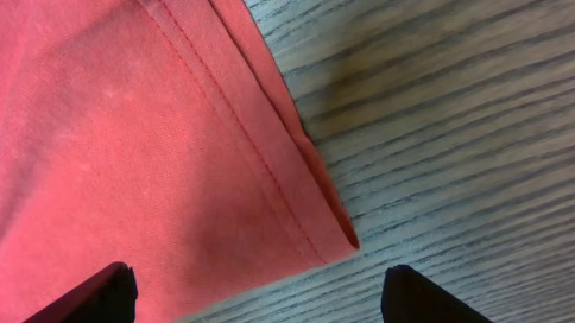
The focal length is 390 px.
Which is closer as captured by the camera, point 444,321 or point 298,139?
point 444,321

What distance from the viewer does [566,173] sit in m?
0.14

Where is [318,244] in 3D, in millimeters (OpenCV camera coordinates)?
(12, 32, 152)

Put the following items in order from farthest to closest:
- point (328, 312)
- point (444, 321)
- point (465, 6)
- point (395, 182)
point (328, 312)
point (395, 182)
point (465, 6)
point (444, 321)

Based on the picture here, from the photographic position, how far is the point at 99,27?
127 millimetres

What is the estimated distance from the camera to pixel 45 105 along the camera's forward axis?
0.452 ft

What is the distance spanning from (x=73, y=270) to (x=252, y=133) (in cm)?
9.9

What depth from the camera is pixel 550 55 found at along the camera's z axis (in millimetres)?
126

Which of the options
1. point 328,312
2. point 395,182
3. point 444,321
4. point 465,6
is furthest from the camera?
point 328,312

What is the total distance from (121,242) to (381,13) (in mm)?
131

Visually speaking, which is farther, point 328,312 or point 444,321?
point 328,312

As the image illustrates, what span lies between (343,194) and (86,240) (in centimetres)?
10.6

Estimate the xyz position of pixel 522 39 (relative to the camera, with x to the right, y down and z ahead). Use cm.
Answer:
(7.4, -3.9, 12.5)

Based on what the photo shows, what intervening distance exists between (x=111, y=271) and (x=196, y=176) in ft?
0.21

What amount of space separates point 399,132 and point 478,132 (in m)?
0.03

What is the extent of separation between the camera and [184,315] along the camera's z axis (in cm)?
16.7

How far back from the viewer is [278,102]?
134 mm

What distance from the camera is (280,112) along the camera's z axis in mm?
135

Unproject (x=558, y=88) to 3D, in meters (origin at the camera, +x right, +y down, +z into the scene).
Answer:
(0.087, -0.024, 0.129)

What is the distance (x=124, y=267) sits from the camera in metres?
0.09

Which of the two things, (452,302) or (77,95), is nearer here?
(452,302)

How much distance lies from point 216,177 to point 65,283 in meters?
0.09

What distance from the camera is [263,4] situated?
124 millimetres
